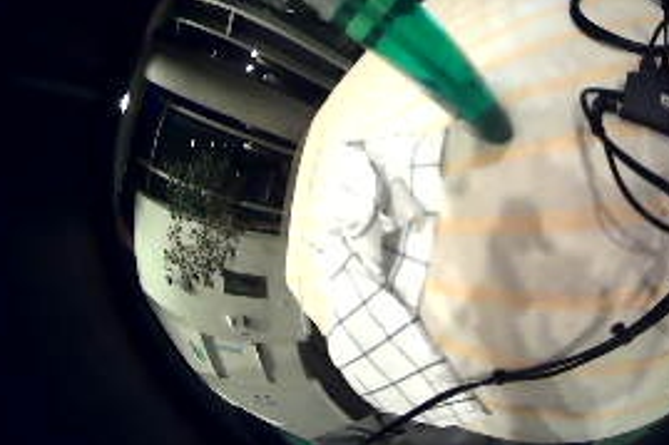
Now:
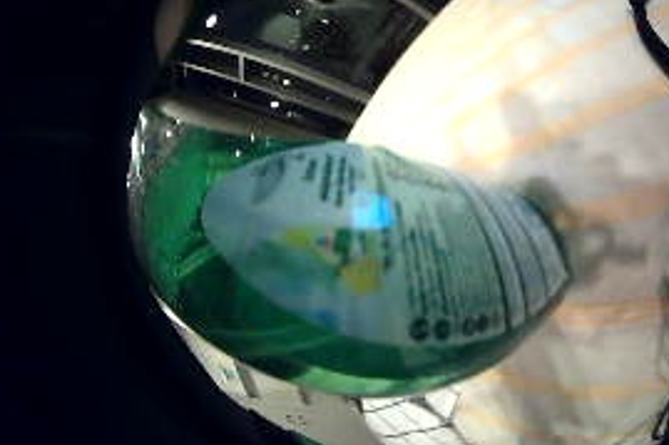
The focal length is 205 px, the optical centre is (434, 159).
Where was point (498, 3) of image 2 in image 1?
out of view
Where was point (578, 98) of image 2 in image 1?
[521, 42]
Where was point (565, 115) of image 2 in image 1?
[512, 51]
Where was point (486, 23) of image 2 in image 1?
[472, 1]
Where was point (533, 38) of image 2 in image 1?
[501, 12]
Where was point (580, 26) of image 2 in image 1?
[533, 7]
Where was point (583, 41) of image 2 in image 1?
[532, 15]
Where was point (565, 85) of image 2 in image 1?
[515, 37]
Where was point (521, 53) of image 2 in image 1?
[491, 20]
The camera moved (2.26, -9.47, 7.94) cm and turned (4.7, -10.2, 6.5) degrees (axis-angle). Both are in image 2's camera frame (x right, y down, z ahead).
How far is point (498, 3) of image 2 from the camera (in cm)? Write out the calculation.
Same point in image 1: out of view, so can't triangulate
Depth by eye ≈ 23.1 cm
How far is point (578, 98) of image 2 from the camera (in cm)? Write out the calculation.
Same point in image 1: (521, 42)
Lens distortion: too large to triangulate
Depth by eye ≈ 12.0 cm
